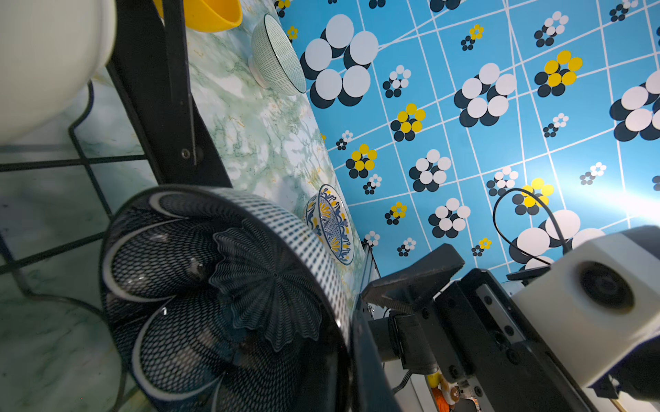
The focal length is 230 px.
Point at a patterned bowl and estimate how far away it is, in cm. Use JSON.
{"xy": [317, 216], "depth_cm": 31.6}
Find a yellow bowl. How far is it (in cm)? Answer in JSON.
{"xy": [211, 16], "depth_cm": 21.9}
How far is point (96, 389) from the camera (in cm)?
11.2
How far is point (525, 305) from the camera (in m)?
0.155
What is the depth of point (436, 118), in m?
0.603
